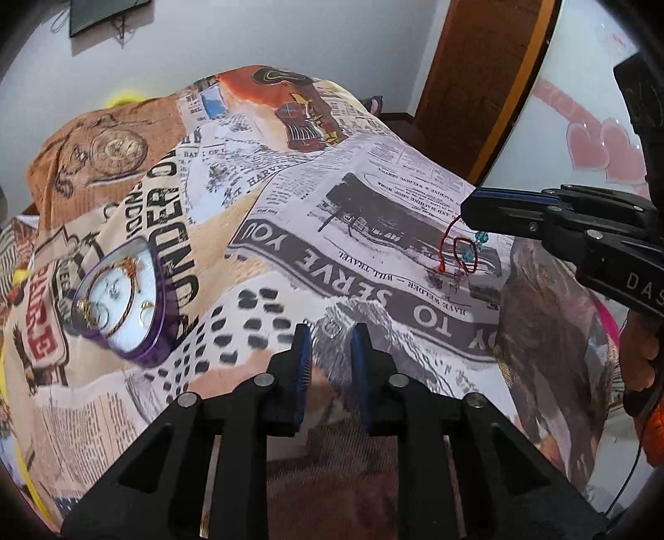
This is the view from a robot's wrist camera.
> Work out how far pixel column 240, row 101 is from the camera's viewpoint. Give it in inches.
It's about 18.5in away.
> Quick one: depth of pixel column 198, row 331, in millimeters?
I'd say 144mm.
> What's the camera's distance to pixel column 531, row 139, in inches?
Maybe 28.8in.
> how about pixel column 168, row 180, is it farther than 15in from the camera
No
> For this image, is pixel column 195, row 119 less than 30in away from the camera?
Yes
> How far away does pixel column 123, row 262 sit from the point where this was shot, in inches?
The depth is 6.2in.
